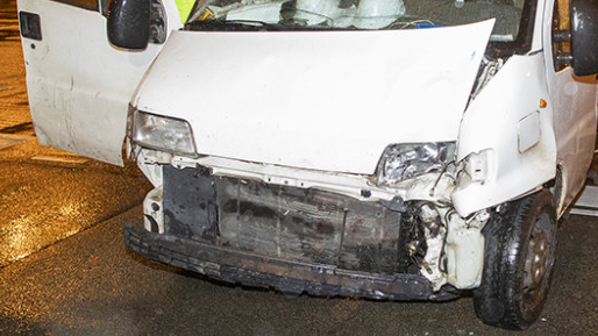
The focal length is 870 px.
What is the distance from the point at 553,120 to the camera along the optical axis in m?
4.15

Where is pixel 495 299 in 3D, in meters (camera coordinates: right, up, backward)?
(0.89, -0.60, -3.87)

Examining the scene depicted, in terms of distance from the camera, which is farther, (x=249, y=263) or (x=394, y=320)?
(x=394, y=320)

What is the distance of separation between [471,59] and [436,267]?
0.91m

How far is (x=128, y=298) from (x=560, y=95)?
8.28ft

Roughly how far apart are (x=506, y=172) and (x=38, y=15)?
337 centimetres

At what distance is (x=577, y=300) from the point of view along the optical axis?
15.2 ft

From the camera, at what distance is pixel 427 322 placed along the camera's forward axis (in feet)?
14.6

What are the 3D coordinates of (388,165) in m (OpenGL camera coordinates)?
(0.37, 0.01, -3.56)

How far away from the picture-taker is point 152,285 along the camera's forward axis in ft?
16.4

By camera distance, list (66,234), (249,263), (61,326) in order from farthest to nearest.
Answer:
1. (66,234)
2. (61,326)
3. (249,263)

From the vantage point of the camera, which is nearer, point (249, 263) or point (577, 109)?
point (249, 263)

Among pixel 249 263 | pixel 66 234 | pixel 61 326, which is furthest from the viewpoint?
pixel 66 234

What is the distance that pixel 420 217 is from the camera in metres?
3.65

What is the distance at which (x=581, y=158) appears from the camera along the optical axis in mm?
4970

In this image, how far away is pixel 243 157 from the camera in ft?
12.5

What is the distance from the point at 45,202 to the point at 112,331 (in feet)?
7.97

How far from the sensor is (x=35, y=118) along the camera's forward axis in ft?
19.3

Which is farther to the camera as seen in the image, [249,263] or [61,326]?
[61,326]

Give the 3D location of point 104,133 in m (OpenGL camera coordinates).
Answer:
(-1.16, 0.21, -5.42)

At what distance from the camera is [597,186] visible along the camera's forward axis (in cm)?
690

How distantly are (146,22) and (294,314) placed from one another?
1.78 metres

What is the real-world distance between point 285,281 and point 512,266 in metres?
1.01
